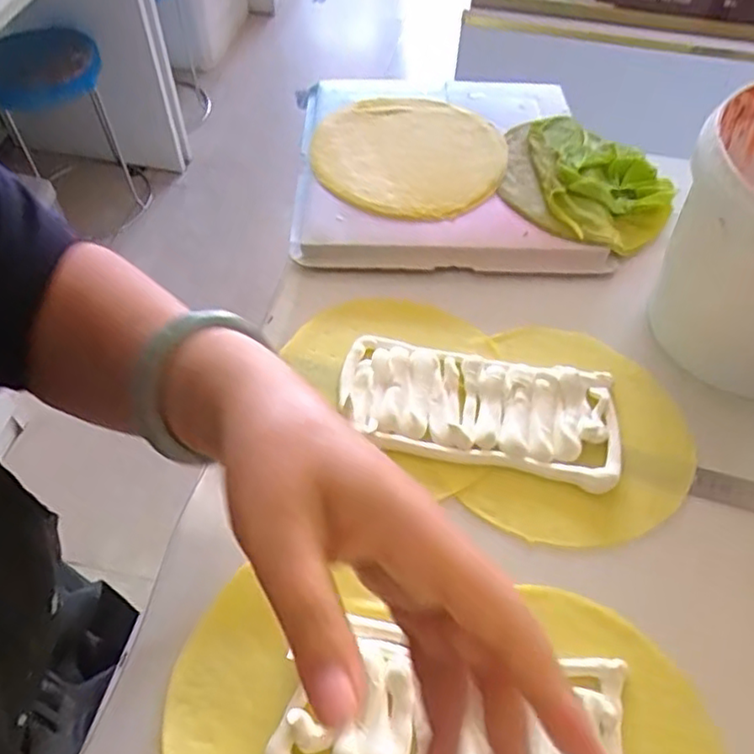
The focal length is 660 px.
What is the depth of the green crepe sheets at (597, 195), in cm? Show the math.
Endpoints: (505, 135), (670, 215)
Real size: about 19.3 cm
Size in pixels = sqrt((670 - 505)^2 + (215 - 135)^2) = 183 px
Depth = focal length * real size / size in pixels = 660 * 19.3 / 183 = 69.6 cm
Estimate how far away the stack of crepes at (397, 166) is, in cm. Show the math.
Endpoints: (308, 152), (507, 166)
Real size: about 21.1 cm
Size in pixels = sqrt((507 - 308)^2 + (166 - 152)^2) = 199 px
Depth = focal length * real size / size in pixels = 660 * 21.1 / 199 = 70.0 cm
